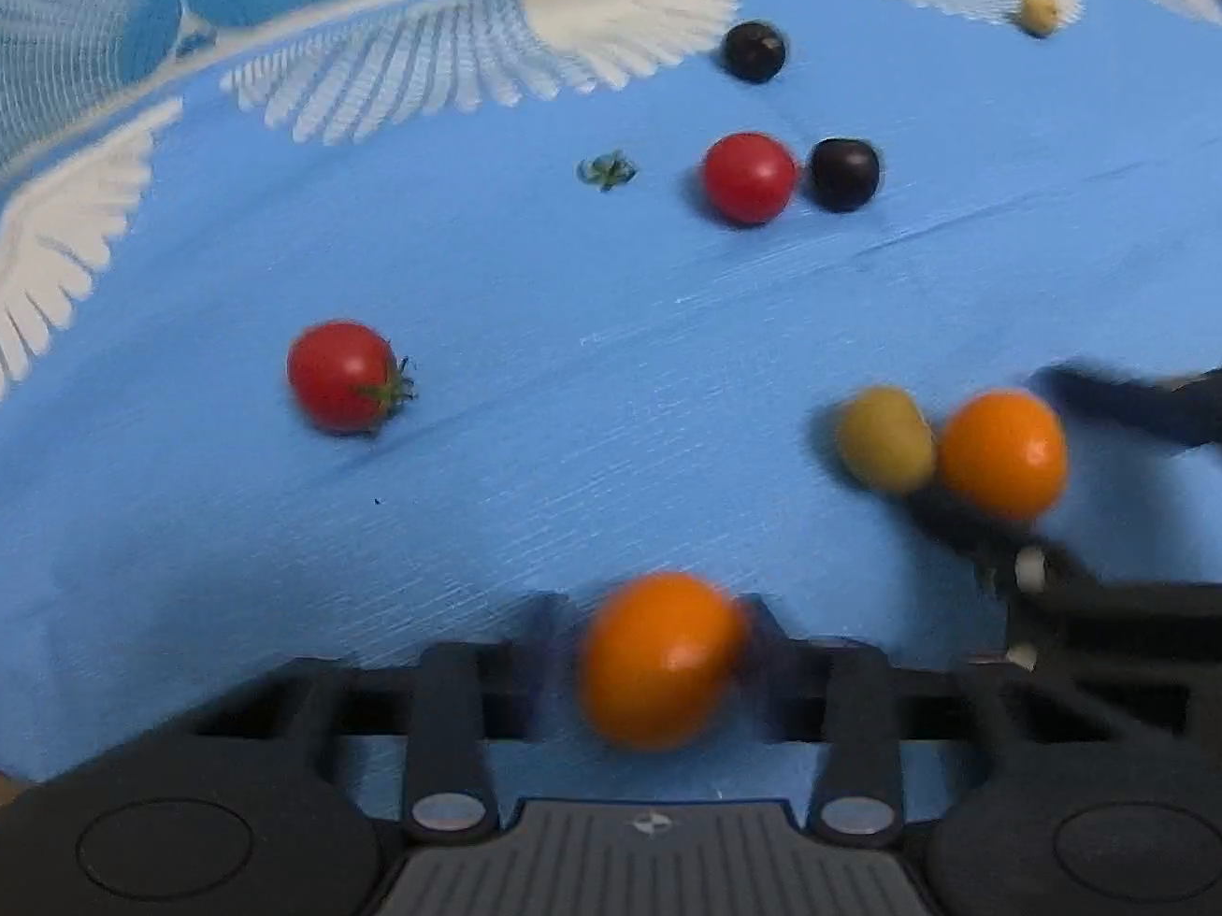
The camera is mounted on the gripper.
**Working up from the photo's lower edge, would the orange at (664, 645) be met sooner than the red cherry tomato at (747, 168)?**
Yes

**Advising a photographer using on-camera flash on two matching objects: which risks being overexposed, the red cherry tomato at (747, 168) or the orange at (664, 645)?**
The orange

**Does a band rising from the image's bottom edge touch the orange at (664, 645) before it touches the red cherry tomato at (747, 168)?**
Yes

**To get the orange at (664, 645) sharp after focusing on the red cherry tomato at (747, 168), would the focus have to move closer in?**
Yes

